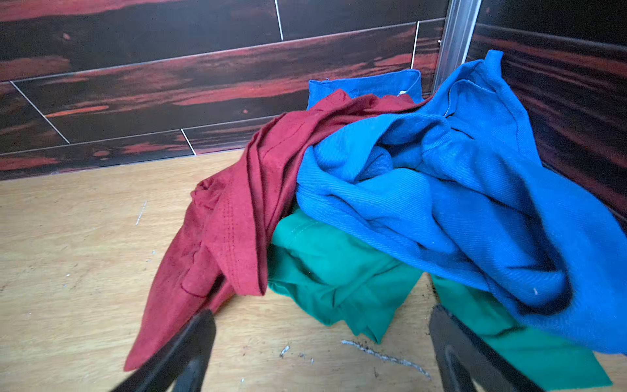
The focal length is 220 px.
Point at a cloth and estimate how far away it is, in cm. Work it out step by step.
Position in the image: (345, 282)
Endpoints: (314, 318), (355, 238)
Apparent size = √((355 − 314)² + (318 − 238)²) = 90 px
Actual size ≈ 7.6 cm
Depth = focal length × actual size / apparent size = 220 × 7.6 / 90 = 18.6 cm
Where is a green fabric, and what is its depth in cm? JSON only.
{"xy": [560, 365], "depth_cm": 14.4}
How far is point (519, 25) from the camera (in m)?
0.263
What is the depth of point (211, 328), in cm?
9.2
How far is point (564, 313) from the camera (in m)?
0.106
